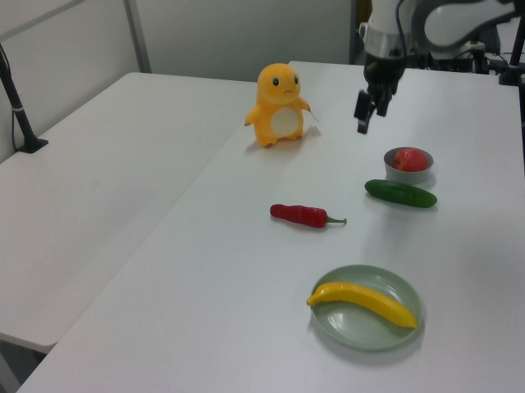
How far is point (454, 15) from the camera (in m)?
0.79
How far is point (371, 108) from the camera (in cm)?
101.8
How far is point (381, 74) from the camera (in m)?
0.97
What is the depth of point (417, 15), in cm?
82.0
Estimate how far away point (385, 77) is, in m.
0.98
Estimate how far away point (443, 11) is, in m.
0.79
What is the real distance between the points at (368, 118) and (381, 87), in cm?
6.7
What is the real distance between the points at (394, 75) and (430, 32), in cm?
17.1
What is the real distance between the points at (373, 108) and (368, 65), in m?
0.09
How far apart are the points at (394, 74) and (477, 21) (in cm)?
20.7
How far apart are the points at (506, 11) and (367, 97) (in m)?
0.28
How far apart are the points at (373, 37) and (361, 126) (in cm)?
18.4
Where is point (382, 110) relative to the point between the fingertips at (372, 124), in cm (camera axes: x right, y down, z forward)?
2.7, -3.3, 1.7
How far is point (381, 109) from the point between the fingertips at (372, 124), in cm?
4.7
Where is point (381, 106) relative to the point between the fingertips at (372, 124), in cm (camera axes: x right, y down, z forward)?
2.4, -4.2, 1.3
